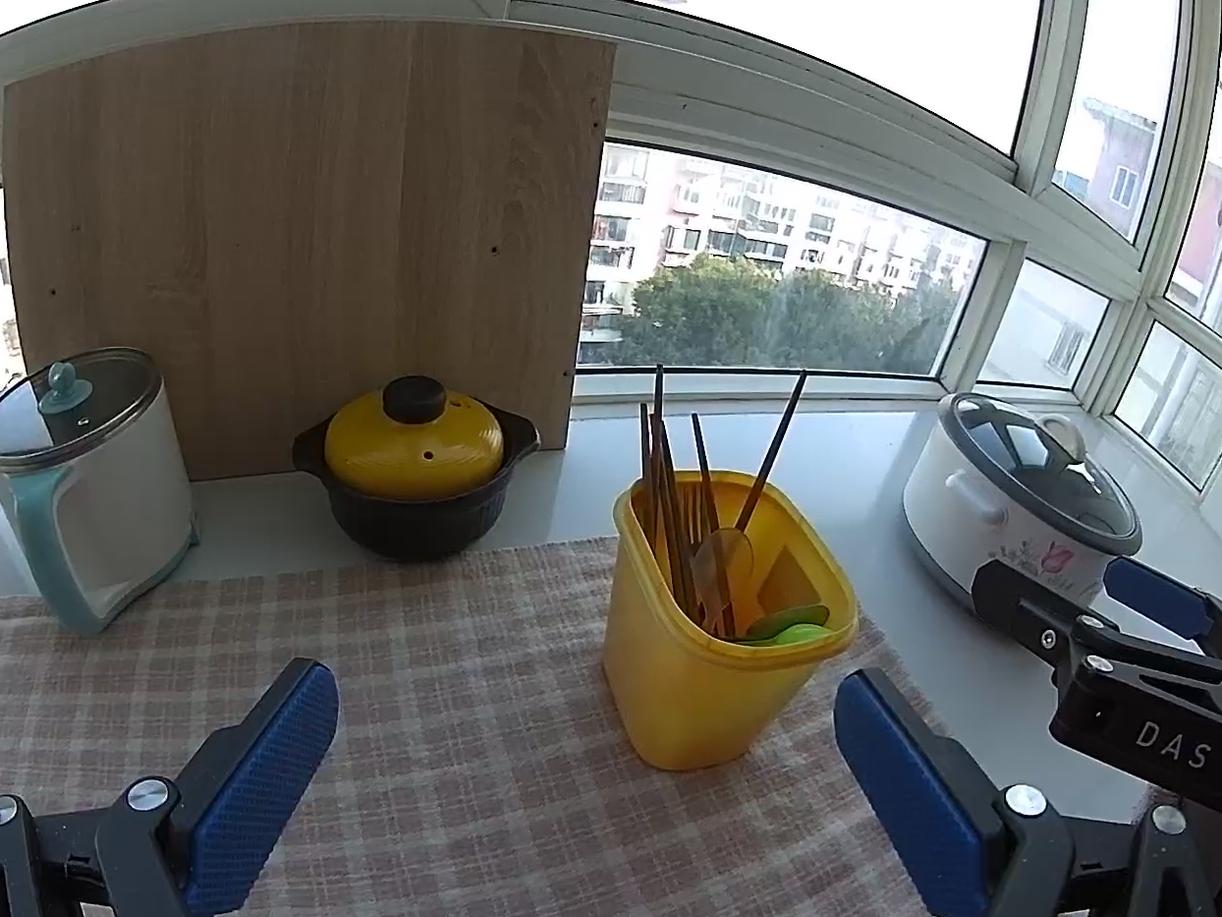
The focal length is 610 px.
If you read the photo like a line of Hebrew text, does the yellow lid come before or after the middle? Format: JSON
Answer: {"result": "after"}
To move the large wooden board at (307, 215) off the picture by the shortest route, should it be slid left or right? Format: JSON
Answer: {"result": "left"}
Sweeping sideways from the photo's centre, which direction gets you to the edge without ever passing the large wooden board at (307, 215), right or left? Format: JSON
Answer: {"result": "right"}
